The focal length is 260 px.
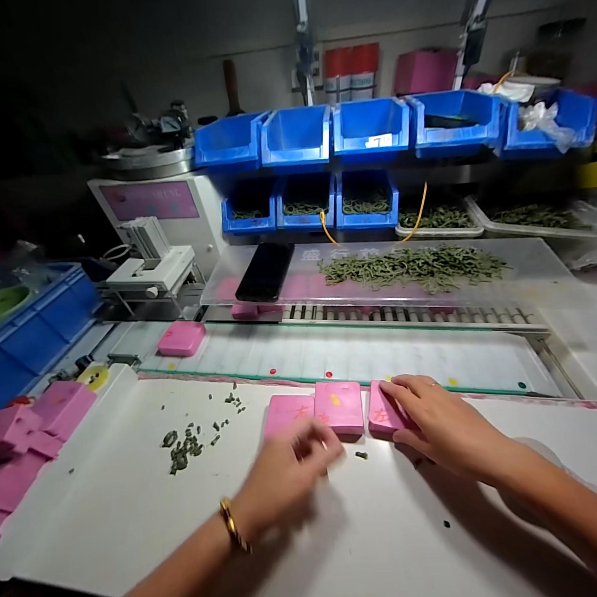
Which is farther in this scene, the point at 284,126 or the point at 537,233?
the point at 284,126

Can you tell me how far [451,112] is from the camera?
52.3cm

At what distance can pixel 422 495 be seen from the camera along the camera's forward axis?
1.027ft

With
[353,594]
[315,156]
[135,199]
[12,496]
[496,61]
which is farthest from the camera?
[496,61]

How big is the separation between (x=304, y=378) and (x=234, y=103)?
0.79 meters

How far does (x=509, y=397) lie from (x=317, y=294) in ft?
1.17

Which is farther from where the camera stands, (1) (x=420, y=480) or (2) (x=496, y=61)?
(2) (x=496, y=61)

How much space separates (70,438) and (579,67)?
1.34 meters

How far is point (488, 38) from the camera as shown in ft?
2.08

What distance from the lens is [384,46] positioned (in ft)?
2.12

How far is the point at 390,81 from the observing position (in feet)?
2.25

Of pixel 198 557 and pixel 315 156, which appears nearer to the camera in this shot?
pixel 198 557

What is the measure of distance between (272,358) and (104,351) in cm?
35.1

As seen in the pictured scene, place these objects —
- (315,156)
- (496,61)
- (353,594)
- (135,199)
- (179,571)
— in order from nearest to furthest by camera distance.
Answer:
(179,571)
(353,594)
(315,156)
(135,199)
(496,61)

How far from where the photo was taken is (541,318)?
485 mm

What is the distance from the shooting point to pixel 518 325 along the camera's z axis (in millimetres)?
470

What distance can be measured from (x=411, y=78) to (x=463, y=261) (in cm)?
49.8

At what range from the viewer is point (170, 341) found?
0.49 metres

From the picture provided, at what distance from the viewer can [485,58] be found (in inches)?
25.79

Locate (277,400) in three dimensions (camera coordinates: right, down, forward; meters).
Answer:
(-0.032, 0.154, 0.396)

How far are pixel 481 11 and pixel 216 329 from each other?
0.69 meters

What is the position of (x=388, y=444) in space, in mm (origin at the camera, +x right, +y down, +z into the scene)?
(120, 196, 352)

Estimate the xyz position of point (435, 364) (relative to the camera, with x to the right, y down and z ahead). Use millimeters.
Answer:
(225, 108, 430)
